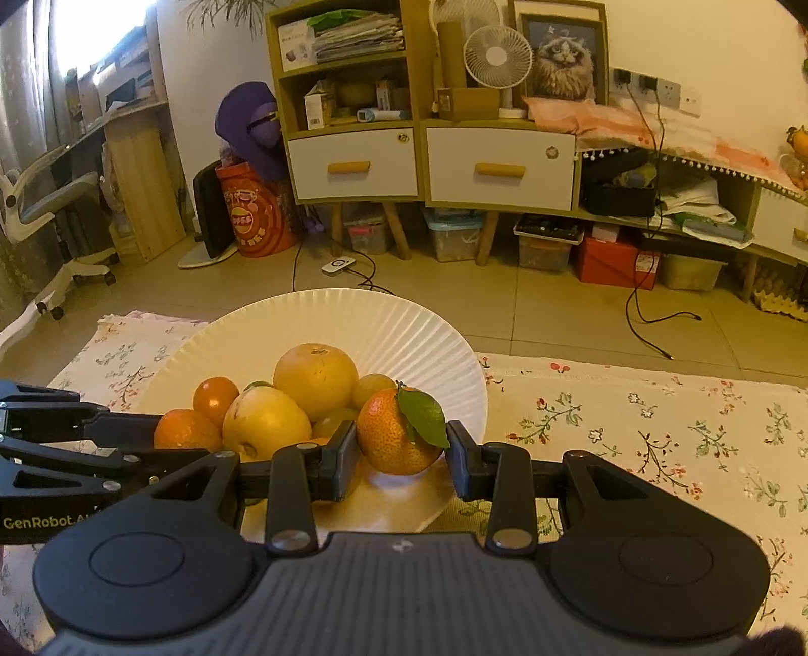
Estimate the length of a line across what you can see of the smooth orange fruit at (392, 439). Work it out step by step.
Real span ≈ 3.2 cm
Endpoints: (365, 404), (418, 472)
Span in the image = √((418 − 365)² + (472 − 404)²) = 86 px
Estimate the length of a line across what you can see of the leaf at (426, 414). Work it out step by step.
Real span ≈ 1.2 cm
Endpoints: (411, 426), (439, 405)
Span in the image = √((439 − 411)² + (426 − 405)²) = 35 px
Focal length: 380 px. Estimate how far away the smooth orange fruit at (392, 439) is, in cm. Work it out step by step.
Distance from the camera = focal length × real span ÷ span in the image = 380 × 3.2 ÷ 86 = 14.1 cm
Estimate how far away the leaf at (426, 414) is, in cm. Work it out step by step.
Distance from the camera = focal length × real span ÷ span in the image = 380 × 1.2 ÷ 35 = 13.0 cm
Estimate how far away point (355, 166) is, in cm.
91.2
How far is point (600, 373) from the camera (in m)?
0.238
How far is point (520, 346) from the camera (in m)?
0.763
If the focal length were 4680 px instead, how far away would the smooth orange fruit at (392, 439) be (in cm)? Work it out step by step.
Distance from the camera = focal length × real span ÷ span in the image = 4680 × 3.2 ÷ 86 = 174.1 cm
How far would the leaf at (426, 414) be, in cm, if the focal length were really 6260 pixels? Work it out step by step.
Distance from the camera = focal length × real span ÷ span in the image = 6260 × 1.2 ÷ 35 = 214.6 cm
